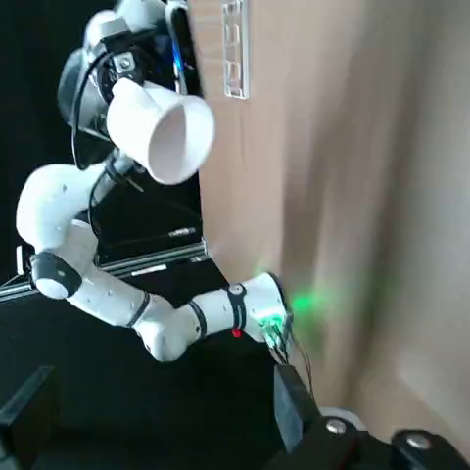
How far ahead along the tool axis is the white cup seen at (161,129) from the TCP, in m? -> 0.256m
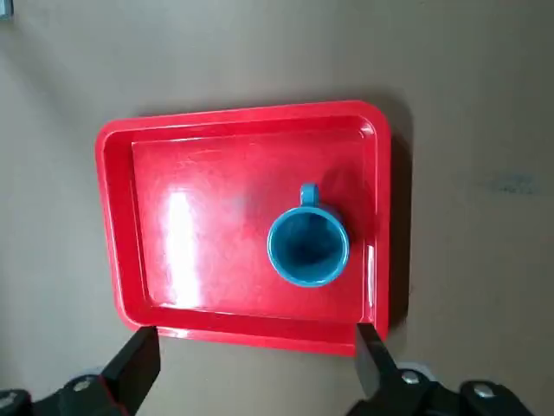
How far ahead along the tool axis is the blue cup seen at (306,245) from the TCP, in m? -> 0.217m
